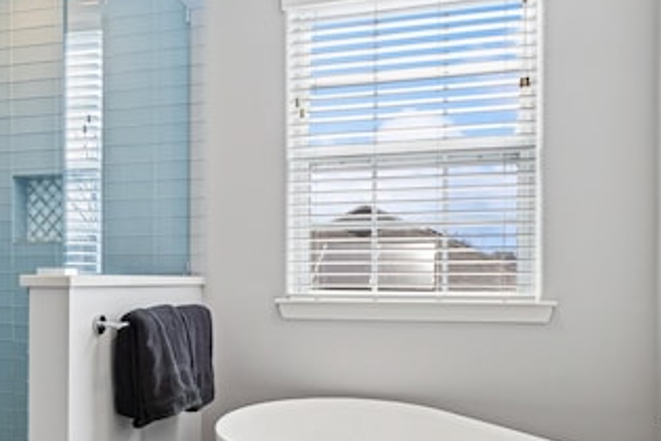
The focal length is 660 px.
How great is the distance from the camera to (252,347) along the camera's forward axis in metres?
2.74

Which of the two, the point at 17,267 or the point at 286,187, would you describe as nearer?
the point at 17,267

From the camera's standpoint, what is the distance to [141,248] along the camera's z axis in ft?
8.34

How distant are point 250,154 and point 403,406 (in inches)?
47.6

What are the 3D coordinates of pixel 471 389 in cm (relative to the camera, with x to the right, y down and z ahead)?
(53, 65, 255)

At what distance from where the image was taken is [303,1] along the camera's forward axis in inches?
110

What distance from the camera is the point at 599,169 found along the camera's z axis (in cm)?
255

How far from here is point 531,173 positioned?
2.62 m

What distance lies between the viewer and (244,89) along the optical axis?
2.85m

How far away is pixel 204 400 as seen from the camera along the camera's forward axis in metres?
2.35

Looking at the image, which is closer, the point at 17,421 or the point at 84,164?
the point at 17,421

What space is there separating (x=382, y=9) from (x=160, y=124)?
101 cm

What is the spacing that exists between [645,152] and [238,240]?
1.56 m

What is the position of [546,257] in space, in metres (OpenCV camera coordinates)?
(0.79, 0.15, 2.56)

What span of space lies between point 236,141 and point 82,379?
4.36ft

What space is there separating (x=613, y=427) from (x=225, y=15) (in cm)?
223

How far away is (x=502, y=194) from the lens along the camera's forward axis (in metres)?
2.64

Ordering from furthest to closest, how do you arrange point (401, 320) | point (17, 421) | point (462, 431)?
point (401, 320), point (462, 431), point (17, 421)

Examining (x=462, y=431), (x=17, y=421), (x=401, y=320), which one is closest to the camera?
(x=17, y=421)

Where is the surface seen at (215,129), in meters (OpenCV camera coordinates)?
(-0.50, -0.38, 2.86)

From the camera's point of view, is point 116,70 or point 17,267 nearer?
point 17,267

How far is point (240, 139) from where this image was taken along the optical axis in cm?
283

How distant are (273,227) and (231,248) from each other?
0.20 metres
